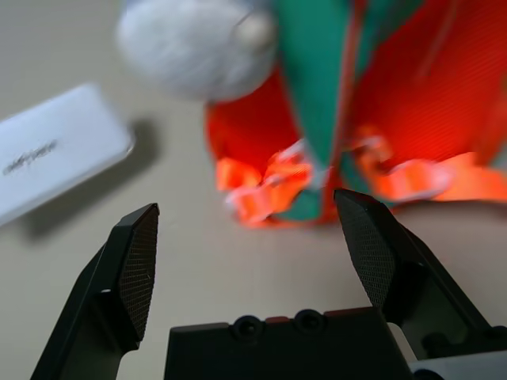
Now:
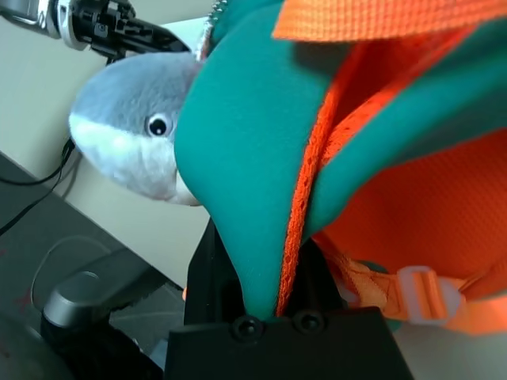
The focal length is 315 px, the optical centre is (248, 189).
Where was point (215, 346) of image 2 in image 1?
on the gripper
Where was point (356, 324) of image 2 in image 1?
on the gripper
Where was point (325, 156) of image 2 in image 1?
moved
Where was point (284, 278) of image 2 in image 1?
moved
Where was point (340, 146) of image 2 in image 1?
moved
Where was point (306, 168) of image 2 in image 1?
moved
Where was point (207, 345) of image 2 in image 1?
on the gripper
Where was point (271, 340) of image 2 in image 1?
on the gripper
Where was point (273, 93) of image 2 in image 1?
out of view
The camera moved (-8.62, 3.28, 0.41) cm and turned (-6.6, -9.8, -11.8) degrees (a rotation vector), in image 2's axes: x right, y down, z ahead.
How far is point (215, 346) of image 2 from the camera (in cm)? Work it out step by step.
Same point in image 1: it moves with the camera, so can't triangulate
Depth by eye ≈ 6.6 cm
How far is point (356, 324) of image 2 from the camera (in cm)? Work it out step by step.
Same point in image 1: it moves with the camera, so can't triangulate
Depth by eye ≈ 6.9 cm
